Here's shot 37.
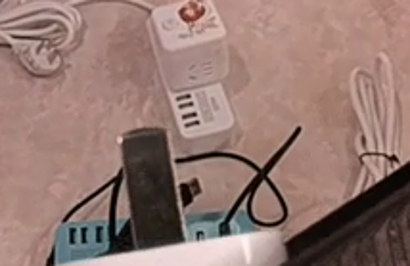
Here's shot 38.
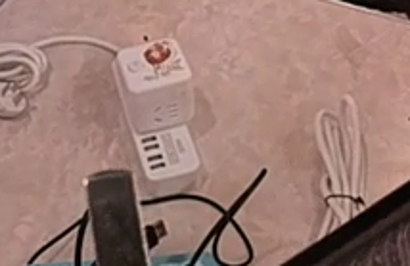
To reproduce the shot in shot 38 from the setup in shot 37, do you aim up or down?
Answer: Up.
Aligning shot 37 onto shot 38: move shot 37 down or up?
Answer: Down.
